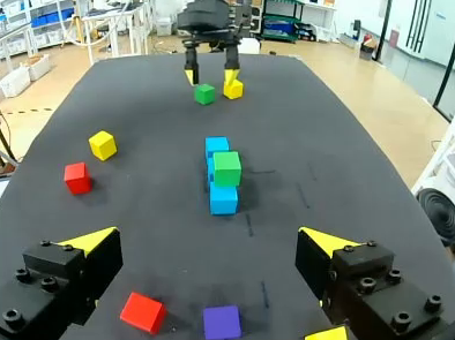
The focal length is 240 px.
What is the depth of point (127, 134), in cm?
41.1
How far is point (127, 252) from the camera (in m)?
0.243
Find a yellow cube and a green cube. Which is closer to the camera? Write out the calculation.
Yellow cube: pixel (103, 148), depth ≈ 34.7 cm
Green cube: pixel (226, 163), depth ≈ 27.9 cm
Depths: 27.9 < 34.7
Closer to the camera: green cube
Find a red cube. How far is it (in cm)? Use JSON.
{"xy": [77, 180], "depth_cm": 28.7}
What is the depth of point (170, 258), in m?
0.242
